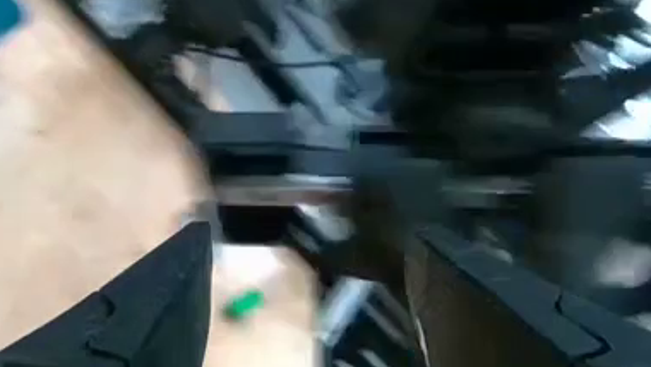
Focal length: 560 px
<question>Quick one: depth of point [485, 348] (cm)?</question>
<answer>~8.1 cm</answer>
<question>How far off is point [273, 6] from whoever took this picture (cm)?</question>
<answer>~99.0 cm</answer>
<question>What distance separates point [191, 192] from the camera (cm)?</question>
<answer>~57.8 cm</answer>
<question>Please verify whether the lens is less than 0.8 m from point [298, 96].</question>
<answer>Nope</answer>
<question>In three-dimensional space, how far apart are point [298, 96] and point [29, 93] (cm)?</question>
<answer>~58.4 cm</answer>
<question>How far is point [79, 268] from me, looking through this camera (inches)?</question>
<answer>~15.4 in</answer>
